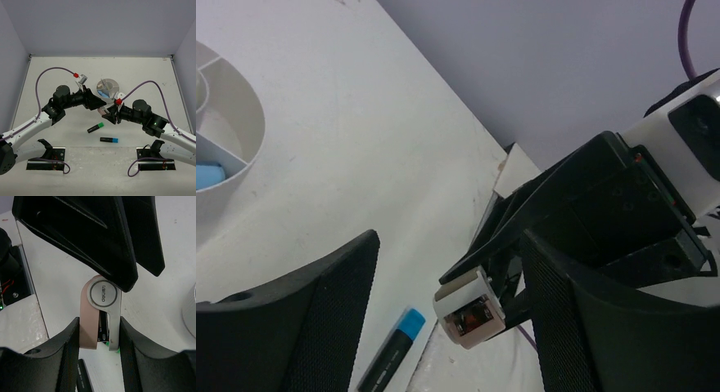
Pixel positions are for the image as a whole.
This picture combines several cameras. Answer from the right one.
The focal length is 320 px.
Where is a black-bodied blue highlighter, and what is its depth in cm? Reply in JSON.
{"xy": [392, 351], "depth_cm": 35.2}
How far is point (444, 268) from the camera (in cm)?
47.1
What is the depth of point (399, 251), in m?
0.430
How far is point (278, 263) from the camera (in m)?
0.322
